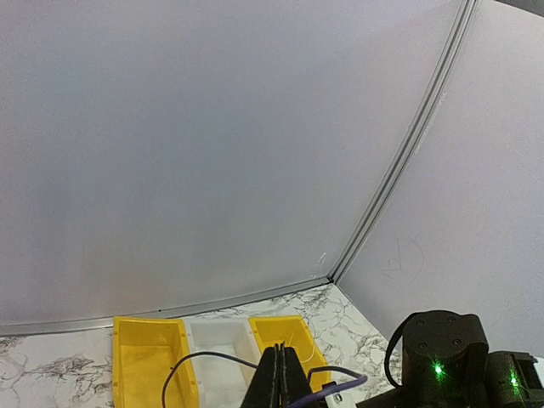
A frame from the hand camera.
In this image, which is closer: point [316, 18] or point [503, 314]? Tell me briefly.
=> Point [316, 18], it seems.
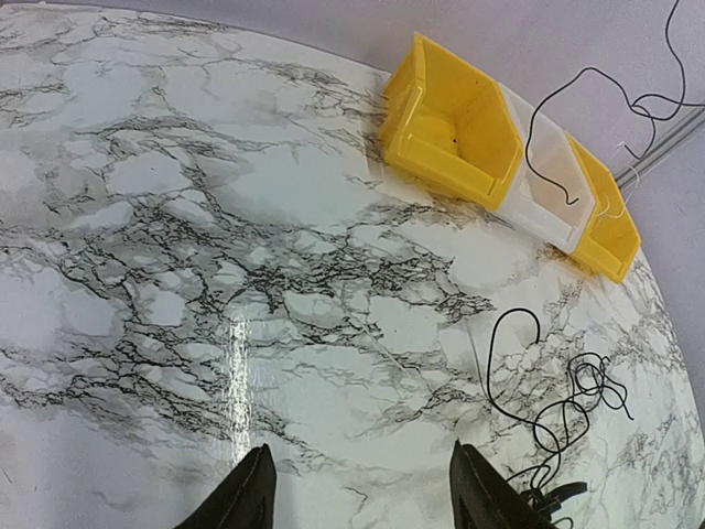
In this image, which is closer: point [294, 179] or point [174, 462]? Tell me briefly.
=> Point [174, 462], it seems.
